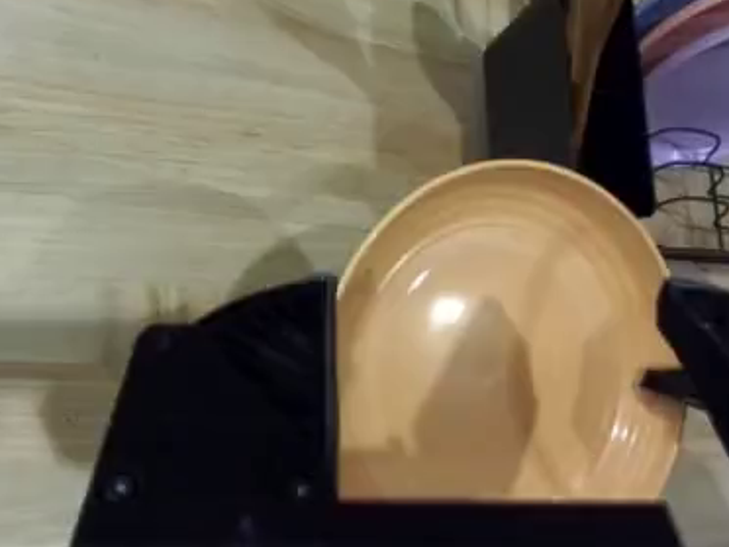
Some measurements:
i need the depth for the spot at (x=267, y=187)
approx. 0.448 meters

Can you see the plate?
yes

